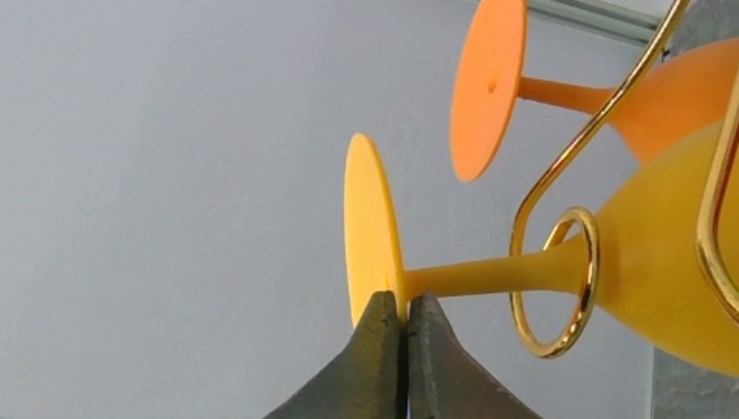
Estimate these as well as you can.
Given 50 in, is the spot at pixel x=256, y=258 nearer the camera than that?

Yes.

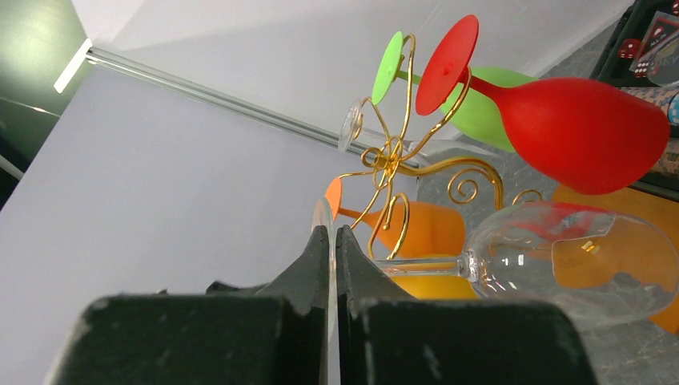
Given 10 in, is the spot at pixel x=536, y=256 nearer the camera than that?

Yes.

